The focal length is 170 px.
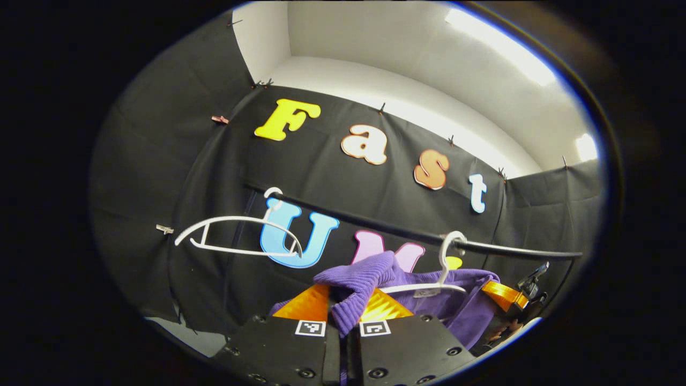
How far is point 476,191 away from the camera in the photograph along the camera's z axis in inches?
31.04

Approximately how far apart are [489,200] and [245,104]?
172.7 cm

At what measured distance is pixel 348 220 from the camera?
0.28m

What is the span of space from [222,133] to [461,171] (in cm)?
144.2

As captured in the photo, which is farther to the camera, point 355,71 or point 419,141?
point 355,71

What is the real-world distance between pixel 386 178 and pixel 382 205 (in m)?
0.15

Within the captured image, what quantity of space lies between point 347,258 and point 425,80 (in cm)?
214.9

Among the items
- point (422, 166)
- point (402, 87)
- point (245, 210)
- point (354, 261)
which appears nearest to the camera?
point (245, 210)

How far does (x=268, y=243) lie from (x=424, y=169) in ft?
2.80

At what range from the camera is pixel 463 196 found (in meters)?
0.78

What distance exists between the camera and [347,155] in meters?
0.80

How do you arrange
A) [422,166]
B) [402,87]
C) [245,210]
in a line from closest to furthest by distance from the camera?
[245,210] → [422,166] → [402,87]

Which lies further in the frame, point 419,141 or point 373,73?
point 373,73

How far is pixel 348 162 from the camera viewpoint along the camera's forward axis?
79.3 cm

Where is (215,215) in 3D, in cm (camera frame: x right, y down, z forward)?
(-62.2, 10.5, 67.1)

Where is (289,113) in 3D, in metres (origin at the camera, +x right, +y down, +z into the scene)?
(-0.299, -0.529, 0.827)

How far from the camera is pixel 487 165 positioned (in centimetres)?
85.9

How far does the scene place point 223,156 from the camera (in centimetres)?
74.0

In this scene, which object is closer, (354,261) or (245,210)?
(245,210)

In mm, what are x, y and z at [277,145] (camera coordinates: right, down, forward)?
(-322, -290, 777)

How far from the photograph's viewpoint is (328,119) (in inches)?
33.74

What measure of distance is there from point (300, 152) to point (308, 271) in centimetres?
60.4

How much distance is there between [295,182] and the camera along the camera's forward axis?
74.1 cm
